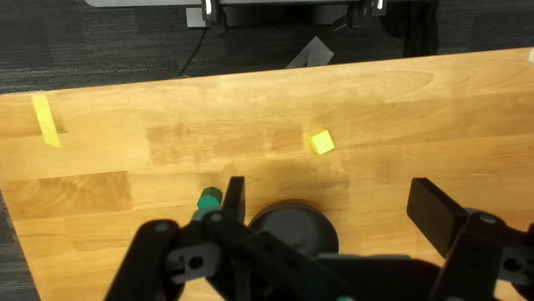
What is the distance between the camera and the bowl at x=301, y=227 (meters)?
0.588 m.
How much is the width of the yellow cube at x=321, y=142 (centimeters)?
3.7 cm.
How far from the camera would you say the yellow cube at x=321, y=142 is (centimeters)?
52.0 cm.
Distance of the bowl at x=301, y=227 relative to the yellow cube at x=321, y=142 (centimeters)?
17.7 cm.
